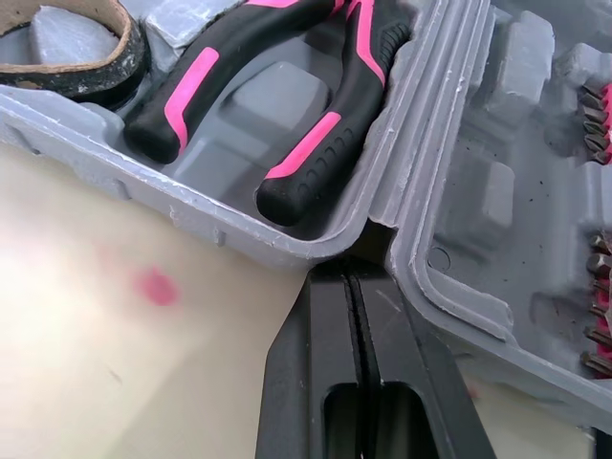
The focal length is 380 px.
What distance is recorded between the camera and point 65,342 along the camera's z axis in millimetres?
81

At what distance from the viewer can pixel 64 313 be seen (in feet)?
0.27

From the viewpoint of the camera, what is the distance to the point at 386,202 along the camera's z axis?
0.284 ft

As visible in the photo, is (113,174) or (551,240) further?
(551,240)

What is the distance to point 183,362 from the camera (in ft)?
0.28

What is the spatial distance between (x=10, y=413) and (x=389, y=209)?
0.09 metres

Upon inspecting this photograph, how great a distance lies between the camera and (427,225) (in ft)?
0.28

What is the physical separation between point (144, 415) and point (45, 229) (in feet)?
0.17

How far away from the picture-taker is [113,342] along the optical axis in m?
0.08

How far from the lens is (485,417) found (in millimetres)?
94

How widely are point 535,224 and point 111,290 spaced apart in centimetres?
12.7

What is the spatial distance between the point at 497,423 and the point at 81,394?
0.320ft

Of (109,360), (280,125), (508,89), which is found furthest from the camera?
(508,89)

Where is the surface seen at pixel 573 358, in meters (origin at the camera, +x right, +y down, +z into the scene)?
(0.072, 0.035, 0.101)

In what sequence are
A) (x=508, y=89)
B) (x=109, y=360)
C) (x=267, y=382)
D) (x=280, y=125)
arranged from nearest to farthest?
(x=267, y=382) → (x=109, y=360) → (x=280, y=125) → (x=508, y=89)

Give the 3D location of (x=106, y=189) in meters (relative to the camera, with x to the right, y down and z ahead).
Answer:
(-0.049, -0.010, 0.091)

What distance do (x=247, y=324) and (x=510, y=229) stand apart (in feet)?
0.28

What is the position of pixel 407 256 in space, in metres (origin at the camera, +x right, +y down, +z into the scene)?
(0.022, 0.006, 0.081)

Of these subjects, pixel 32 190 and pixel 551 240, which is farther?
pixel 551 240

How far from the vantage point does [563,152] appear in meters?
0.14

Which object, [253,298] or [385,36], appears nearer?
[253,298]

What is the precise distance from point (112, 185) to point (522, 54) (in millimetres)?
150

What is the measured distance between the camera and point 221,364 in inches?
3.39
